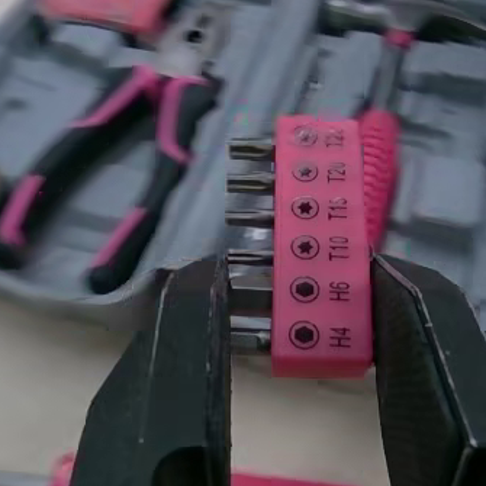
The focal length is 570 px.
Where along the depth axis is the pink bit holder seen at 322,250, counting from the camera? 9.3 cm
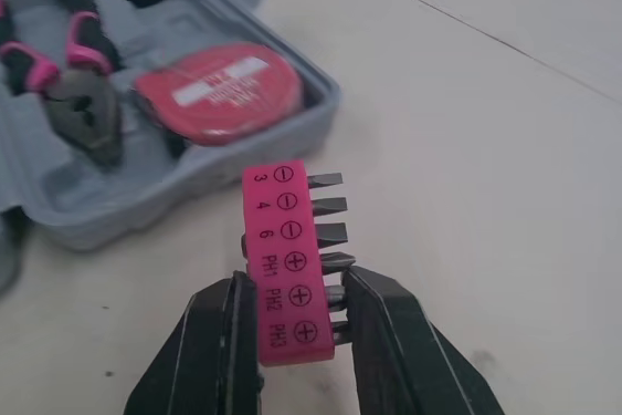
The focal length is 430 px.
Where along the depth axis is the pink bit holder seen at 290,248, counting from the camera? 9.9 cm
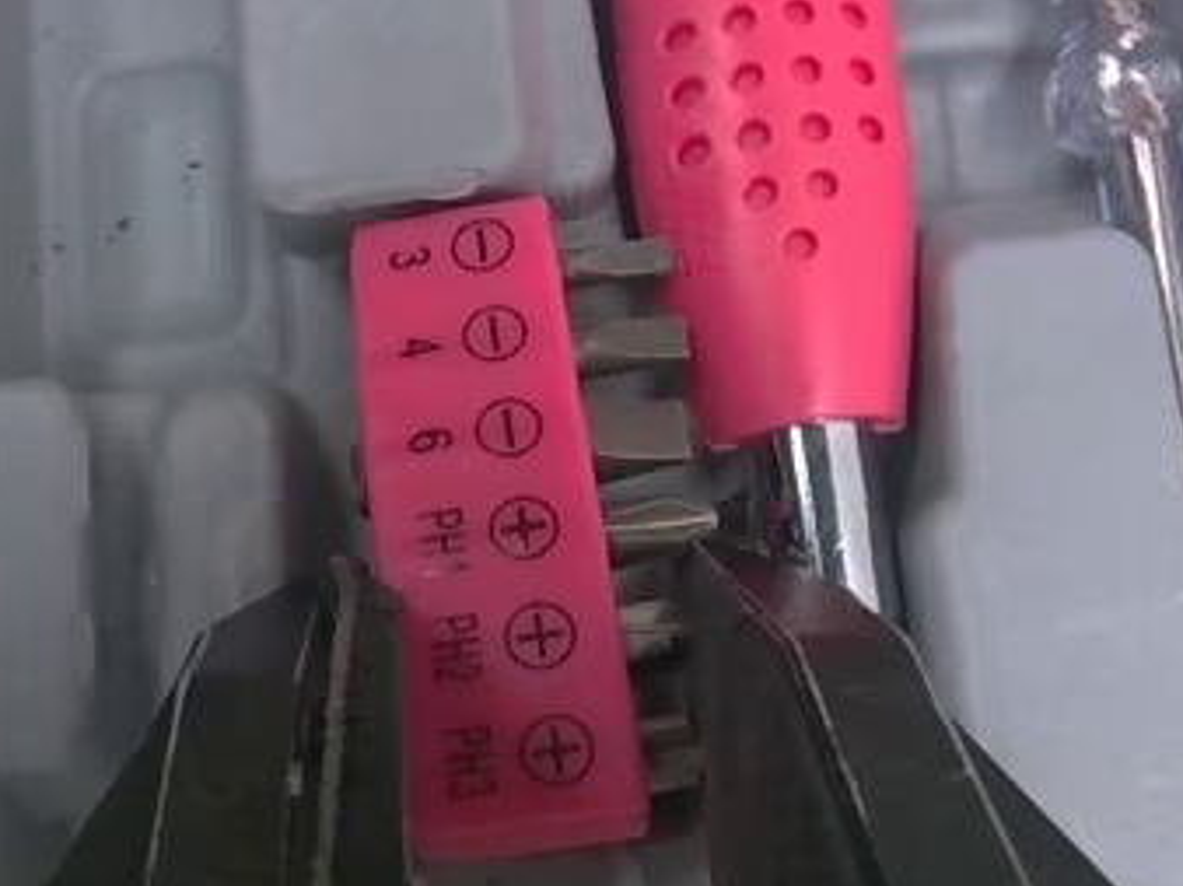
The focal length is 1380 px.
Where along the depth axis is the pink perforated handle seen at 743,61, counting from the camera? 10.3 cm
